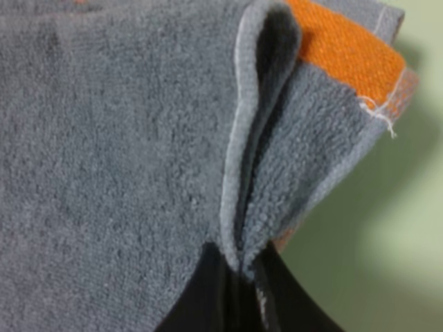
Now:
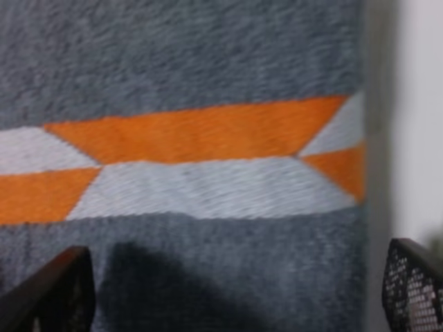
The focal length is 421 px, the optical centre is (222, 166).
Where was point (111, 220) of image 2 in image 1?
out of view
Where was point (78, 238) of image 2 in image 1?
out of view
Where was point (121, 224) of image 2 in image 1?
out of view
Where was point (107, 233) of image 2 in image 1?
out of view
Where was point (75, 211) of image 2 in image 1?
out of view
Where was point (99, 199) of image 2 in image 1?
out of view
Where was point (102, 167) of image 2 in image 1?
out of view
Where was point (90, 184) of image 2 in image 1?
out of view
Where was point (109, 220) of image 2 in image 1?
out of view
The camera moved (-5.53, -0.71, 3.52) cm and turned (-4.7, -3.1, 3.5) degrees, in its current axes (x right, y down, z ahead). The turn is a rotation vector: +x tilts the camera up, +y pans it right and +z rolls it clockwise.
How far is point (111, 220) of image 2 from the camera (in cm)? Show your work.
Match in image 1: out of view, so can't triangulate
Depth ≈ 13.3 cm
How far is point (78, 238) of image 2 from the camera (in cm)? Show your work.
Match in image 1: out of view, so can't triangulate
Depth ≈ 13.4 cm
